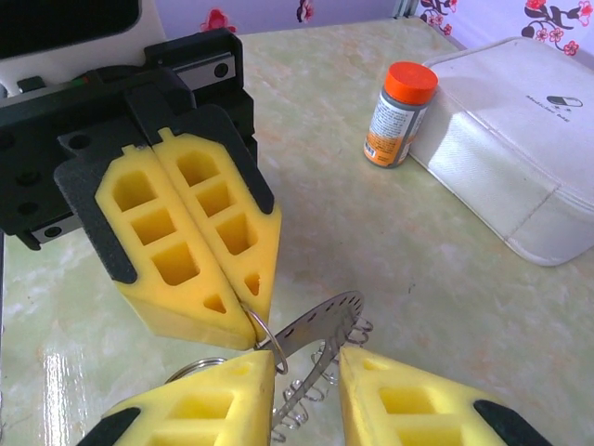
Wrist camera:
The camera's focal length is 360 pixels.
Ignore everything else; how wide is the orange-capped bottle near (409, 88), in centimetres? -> 5.0 centimetres
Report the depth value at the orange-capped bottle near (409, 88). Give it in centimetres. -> 35.2 centimetres
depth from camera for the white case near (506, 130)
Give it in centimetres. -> 35.5 centimetres
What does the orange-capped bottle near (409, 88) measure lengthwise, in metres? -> 0.114 metres
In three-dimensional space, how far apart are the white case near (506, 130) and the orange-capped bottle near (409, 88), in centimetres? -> 10.5 centimetres
